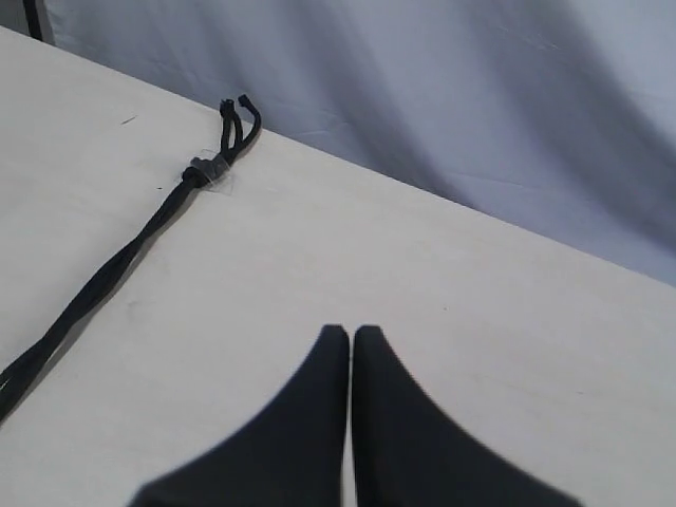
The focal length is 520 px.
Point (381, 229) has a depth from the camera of 54.6 centimetres.
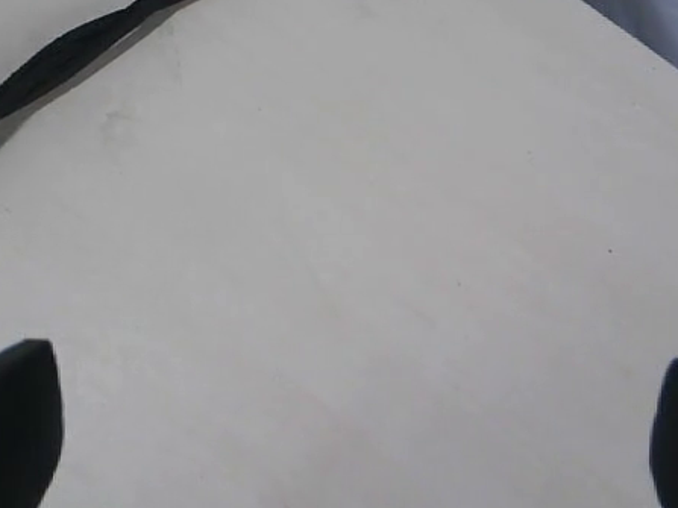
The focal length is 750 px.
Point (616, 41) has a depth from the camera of 48.8 centimetres.
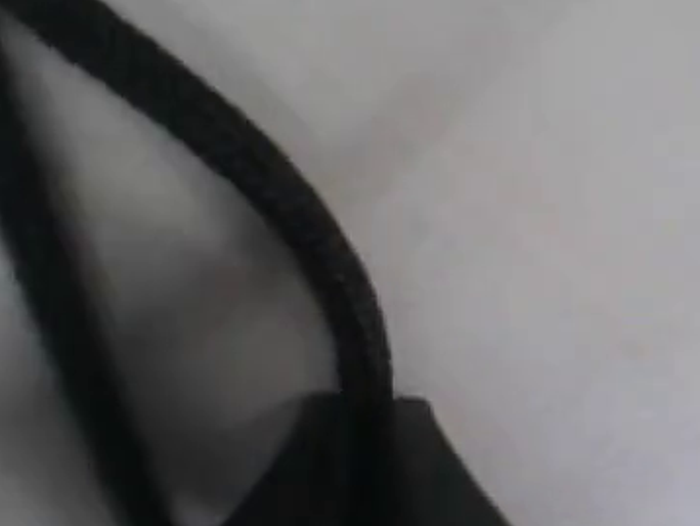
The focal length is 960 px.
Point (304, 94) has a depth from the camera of 11.2 centimetres.
